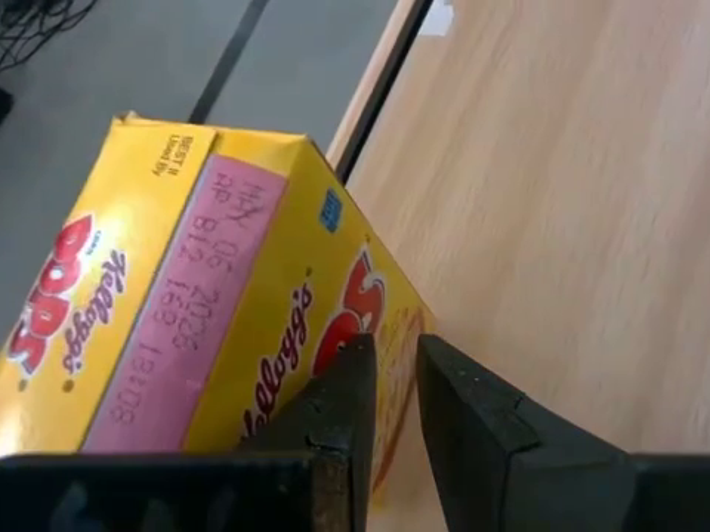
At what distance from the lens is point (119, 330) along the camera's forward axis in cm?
6.8

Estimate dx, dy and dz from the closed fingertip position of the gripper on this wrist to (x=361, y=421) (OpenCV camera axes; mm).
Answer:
(-9, 3, -39)

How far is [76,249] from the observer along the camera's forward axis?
76 mm

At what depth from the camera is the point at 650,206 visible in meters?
0.168

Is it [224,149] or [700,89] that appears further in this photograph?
[700,89]

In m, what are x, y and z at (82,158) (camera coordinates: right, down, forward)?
(-0.975, -0.383, 1.699)

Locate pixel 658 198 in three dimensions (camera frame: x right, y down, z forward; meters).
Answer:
(0.107, -0.024, 0.167)

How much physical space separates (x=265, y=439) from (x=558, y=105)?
0.597ft

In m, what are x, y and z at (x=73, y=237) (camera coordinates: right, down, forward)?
(-0.046, -0.005, 0.078)

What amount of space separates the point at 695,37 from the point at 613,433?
0.152 m

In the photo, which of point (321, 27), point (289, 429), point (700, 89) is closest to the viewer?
point (289, 429)

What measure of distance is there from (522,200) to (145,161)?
145mm

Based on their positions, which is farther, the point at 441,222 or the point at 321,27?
the point at 321,27

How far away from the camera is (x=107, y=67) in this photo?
183.8 centimetres

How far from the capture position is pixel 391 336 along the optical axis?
5.09 inches

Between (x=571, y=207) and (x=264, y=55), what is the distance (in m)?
1.577

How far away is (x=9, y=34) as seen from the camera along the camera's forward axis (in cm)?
216.4

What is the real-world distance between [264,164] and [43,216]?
1.923m

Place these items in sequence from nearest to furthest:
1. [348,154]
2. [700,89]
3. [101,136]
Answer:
[700,89] → [348,154] → [101,136]

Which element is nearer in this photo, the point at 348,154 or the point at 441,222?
the point at 441,222

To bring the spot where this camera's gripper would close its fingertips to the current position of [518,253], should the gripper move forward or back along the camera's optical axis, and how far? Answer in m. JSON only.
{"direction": "forward", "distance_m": 0.068}

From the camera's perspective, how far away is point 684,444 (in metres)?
0.142

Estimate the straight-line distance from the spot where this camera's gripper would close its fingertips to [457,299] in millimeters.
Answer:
76

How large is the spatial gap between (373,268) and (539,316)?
0.088 meters

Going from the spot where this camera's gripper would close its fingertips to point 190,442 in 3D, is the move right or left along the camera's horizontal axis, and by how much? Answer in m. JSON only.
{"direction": "left", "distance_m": 0.033}

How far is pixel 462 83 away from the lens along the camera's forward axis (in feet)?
0.691

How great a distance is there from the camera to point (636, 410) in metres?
0.149
